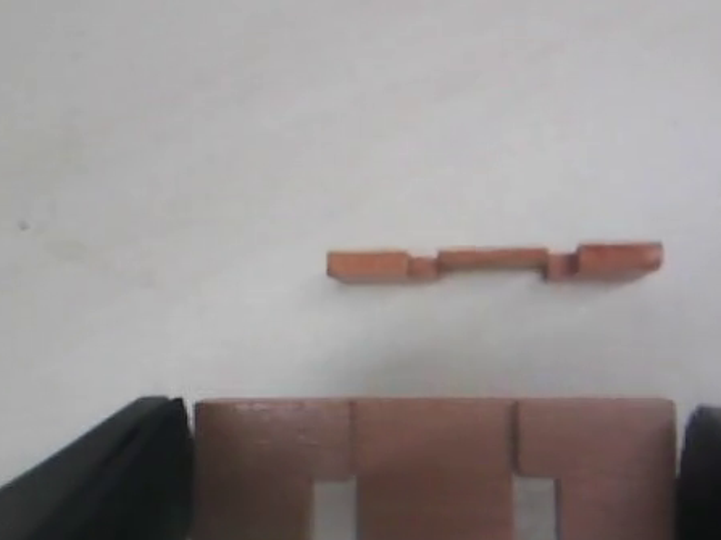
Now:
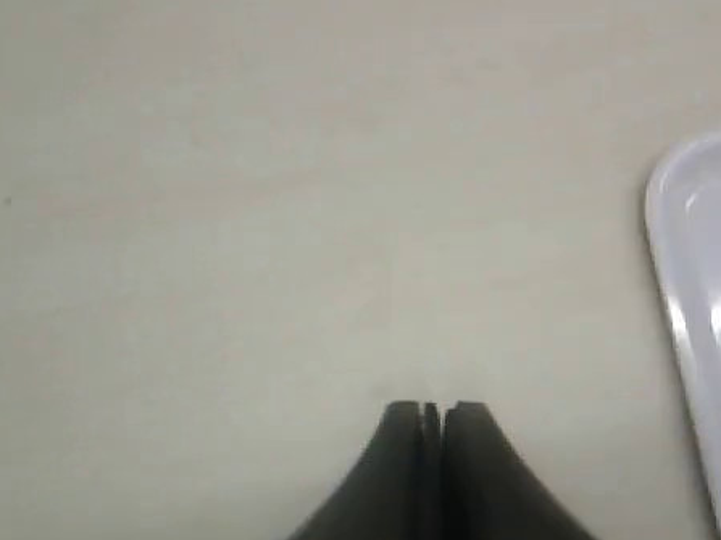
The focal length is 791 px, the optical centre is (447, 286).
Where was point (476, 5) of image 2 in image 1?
out of view
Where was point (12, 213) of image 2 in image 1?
out of view
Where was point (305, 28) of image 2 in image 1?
out of view
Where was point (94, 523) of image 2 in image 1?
out of view
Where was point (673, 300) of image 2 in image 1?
out of view
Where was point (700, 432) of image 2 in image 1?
out of view
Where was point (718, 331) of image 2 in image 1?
out of view
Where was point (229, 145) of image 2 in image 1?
out of view
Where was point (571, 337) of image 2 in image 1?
out of view
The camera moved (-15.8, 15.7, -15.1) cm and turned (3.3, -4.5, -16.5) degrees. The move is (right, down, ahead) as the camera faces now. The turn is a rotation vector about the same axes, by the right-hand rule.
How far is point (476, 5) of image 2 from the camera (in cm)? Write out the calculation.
Same point in image 1: out of view, so can't triangulate
Depth ≈ 35.3 cm
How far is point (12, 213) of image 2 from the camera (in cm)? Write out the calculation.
Same point in image 1: out of view, so can't triangulate
Depth ≈ 35.5 cm
